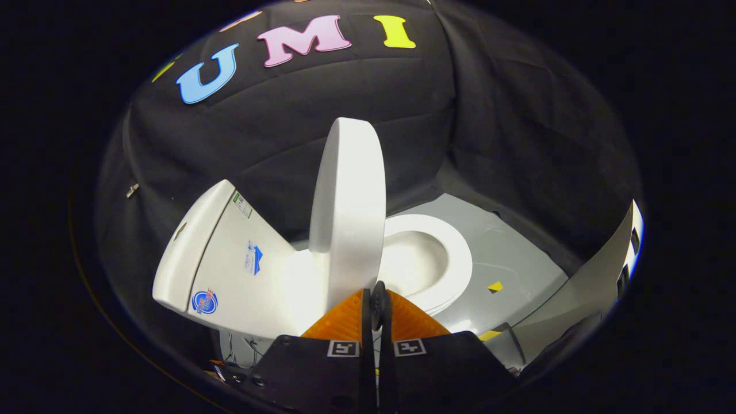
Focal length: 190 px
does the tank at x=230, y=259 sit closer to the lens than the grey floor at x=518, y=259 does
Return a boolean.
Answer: True
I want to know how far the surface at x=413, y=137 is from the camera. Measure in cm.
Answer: 81.2cm.
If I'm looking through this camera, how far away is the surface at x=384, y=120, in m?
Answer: Roughly 0.709m from the viewpoint.
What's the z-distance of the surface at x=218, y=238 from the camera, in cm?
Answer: Estimated at 24.8cm.
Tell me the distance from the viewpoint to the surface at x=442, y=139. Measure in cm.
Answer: I'd say 87.7cm.
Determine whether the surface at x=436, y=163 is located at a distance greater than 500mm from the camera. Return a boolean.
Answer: True
